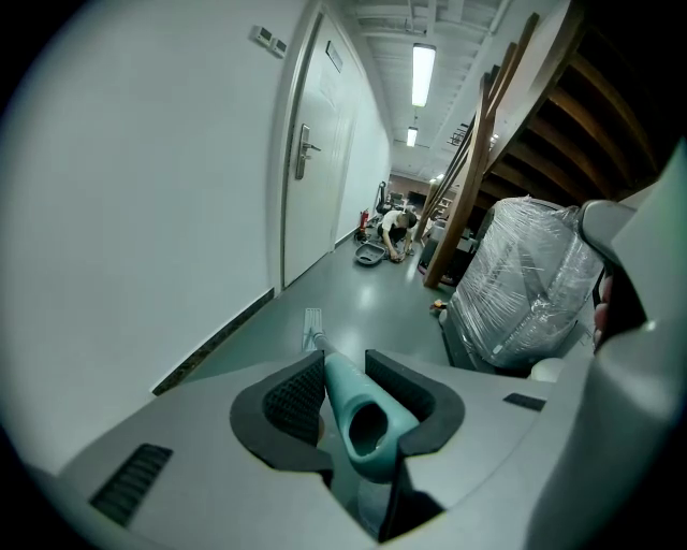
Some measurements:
> Is pixel 473,310 out past 40 cm from the camera?
Yes
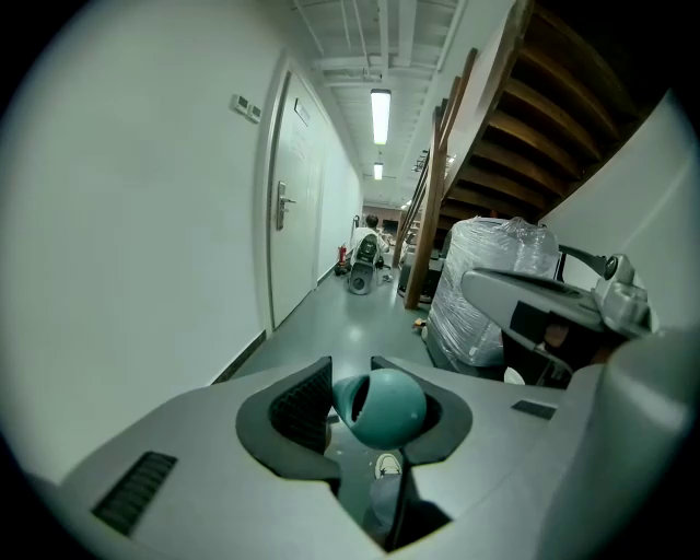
> Is pixel 326,288 out past 200 cm from the camera?
Yes
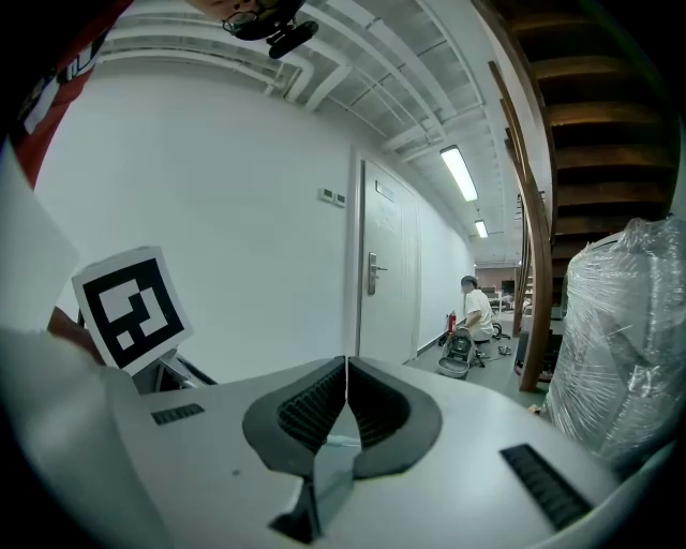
> Is pixel 222,203 out past 120 cm from the camera?
No
